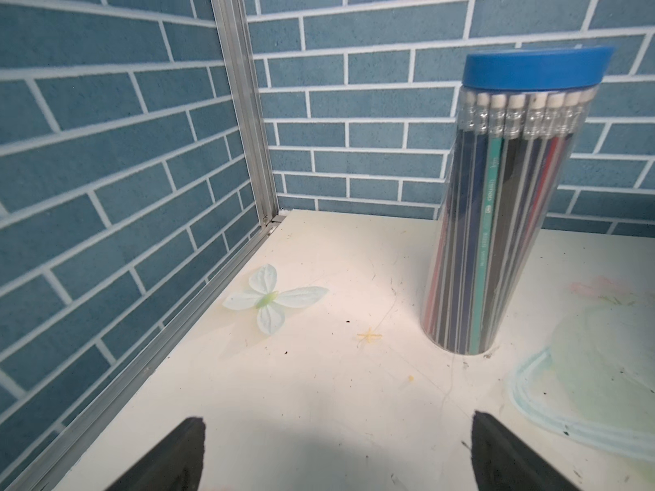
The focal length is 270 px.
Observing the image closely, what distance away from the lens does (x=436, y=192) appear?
44.4cm

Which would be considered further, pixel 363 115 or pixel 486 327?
pixel 363 115

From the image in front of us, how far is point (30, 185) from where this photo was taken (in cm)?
23.6

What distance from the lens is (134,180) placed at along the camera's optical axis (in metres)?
0.32

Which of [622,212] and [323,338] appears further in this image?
[622,212]

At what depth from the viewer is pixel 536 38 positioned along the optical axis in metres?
0.32

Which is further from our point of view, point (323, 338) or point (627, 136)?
point (627, 136)

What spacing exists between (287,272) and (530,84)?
28.6 cm

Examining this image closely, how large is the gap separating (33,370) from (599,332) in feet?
1.68

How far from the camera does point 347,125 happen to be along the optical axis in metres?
0.44

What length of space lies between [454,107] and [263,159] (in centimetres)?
31.0

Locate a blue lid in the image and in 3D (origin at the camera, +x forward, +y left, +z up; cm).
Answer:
[535,69], at (13.2, -9.9, 7.8)

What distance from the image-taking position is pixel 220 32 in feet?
1.30

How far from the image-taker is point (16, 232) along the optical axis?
23.0cm

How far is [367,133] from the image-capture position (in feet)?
1.44

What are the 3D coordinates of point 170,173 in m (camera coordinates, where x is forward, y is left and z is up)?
(0.357, 0.196, 0.083)

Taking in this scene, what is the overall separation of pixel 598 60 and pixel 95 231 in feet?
1.29

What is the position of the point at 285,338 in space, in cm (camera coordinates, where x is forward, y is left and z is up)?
(26.7, 4.0, -8.6)
